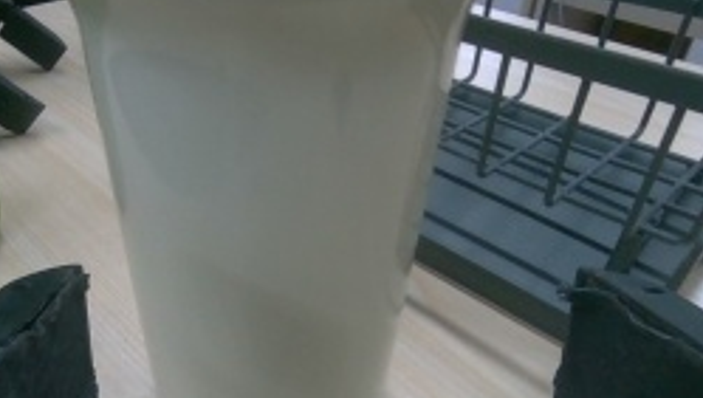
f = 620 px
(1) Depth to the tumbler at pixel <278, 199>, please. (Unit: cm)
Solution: 11.9 centimeters
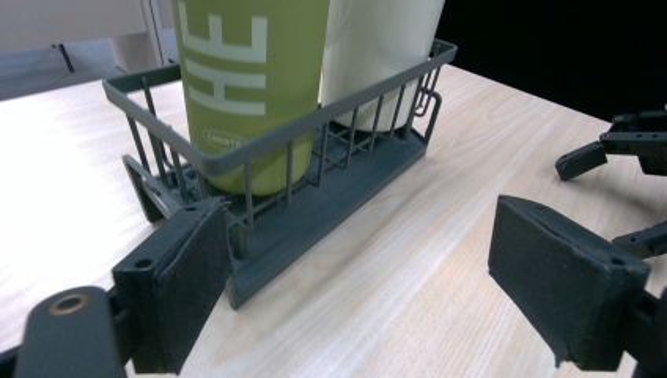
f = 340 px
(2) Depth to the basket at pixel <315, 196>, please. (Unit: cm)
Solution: 24.4 centimeters
